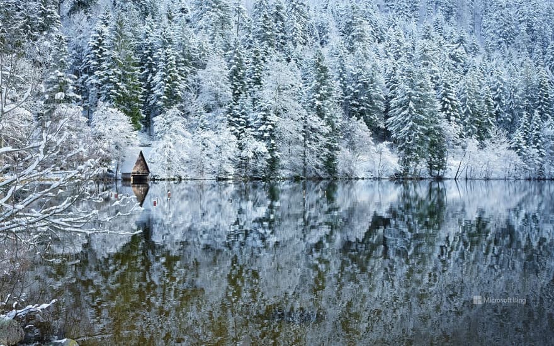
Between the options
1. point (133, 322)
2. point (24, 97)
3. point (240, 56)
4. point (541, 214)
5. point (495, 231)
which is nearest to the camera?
point (24, 97)

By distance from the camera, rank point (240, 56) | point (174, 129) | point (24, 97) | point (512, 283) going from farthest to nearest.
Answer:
point (240, 56), point (174, 129), point (512, 283), point (24, 97)

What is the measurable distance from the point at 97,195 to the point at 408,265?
8.51m

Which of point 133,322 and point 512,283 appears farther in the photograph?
point 512,283

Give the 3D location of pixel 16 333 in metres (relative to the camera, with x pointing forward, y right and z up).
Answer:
(6.56, -3.71, -2.29)

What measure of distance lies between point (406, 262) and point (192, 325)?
6.70 metres

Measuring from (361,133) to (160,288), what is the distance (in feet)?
173

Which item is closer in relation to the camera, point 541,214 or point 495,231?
point 495,231

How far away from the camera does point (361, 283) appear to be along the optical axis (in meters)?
10.2

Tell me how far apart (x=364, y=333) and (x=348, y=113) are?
61.2 metres

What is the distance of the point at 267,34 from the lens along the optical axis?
74625mm

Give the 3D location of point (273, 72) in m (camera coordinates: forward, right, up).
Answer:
(56.19, -0.42, 12.27)

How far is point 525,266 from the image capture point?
1192 centimetres

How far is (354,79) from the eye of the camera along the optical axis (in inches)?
2697

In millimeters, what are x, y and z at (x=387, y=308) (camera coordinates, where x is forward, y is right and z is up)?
(8594, 2064, -2535)

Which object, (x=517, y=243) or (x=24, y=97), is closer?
(x=24, y=97)

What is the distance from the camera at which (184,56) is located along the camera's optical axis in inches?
2515

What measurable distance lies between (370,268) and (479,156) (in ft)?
201

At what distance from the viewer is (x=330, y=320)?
26.0 feet

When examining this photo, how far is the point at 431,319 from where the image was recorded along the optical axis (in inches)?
317

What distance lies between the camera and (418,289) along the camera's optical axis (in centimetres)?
978

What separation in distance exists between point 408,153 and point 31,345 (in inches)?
2344

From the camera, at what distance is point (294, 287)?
9.81 metres
